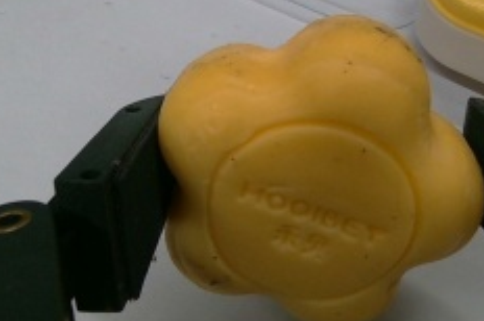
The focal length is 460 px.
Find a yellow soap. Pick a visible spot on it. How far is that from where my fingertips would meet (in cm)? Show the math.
Where the fingertips would meet: at (314, 136), depth: about 11.2 cm
Yellow soap: at (330, 196), depth: about 7.3 cm
Forward = object depth - fingertip depth = 7.3 - 11.2 = -3.9 cm
Right of the fingertips: about -0.1 cm
Down from the fingertips: about 0.7 cm
Distance = sqrt(forward^2 + right^2 + down^2) = sqrt((-3.9)^2 + (-0.1)^2 + 0.7^2) = 4.0 cm
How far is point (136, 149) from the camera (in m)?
0.073
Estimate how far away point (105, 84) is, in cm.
17.4
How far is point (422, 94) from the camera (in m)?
0.071
